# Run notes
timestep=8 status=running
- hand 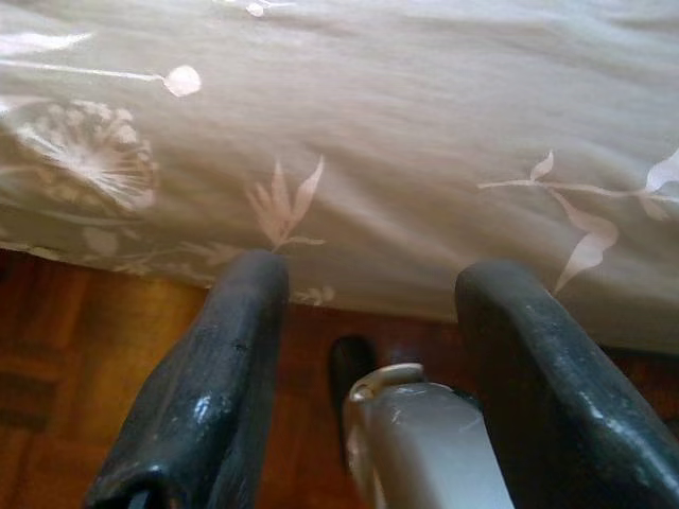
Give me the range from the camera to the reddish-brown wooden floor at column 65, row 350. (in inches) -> 26.1 inches
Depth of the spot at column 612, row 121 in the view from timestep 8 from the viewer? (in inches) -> 9.8 inches
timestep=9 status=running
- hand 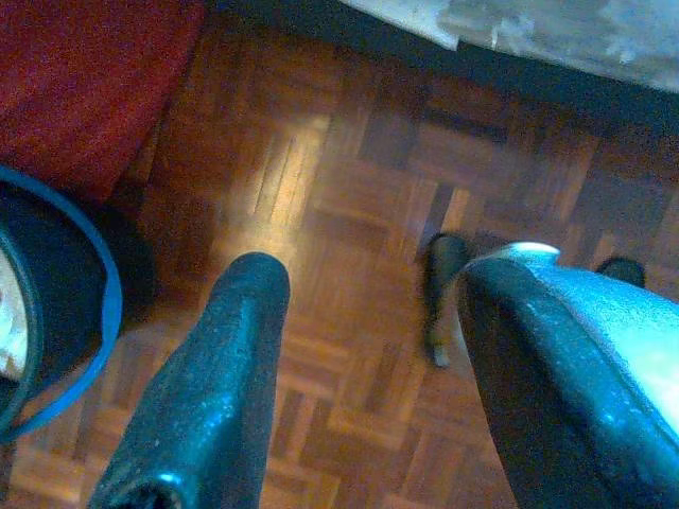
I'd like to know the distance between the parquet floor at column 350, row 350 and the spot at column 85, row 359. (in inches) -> 13.9 inches
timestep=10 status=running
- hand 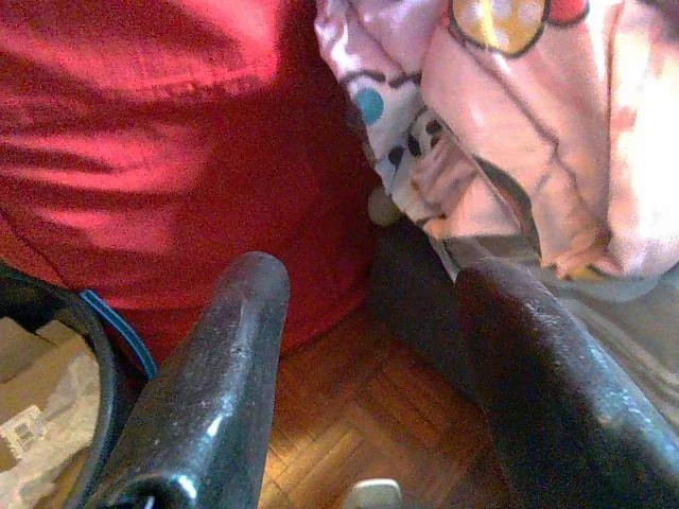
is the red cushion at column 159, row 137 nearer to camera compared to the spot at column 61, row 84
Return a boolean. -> false
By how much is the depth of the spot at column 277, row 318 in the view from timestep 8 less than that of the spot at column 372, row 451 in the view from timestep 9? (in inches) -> 23.1 inches
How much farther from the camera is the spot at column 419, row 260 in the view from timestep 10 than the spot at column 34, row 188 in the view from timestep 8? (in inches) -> 7.2 inches
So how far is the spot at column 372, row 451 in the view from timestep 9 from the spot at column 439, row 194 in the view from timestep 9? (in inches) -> 16.3 inches
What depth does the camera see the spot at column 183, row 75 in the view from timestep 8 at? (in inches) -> 10.2 inches
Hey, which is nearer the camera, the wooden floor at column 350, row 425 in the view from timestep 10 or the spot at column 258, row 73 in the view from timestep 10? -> the spot at column 258, row 73 in the view from timestep 10
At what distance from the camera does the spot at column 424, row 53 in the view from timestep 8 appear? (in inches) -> 10.1 inches
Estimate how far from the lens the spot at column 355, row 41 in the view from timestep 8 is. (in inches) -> 10.2 inches
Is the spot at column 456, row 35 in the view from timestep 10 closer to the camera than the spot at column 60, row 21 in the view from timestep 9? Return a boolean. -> true
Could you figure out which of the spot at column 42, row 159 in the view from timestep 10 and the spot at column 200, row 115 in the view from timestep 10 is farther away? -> the spot at column 200, row 115 in the view from timestep 10
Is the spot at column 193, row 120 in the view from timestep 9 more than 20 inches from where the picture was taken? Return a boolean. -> true
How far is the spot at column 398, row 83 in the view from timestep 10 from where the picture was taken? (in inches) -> 12.2 inches
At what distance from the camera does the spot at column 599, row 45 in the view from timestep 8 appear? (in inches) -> 10.1 inches
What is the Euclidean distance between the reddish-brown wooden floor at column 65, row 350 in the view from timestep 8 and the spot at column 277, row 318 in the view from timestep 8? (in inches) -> 28.4 inches
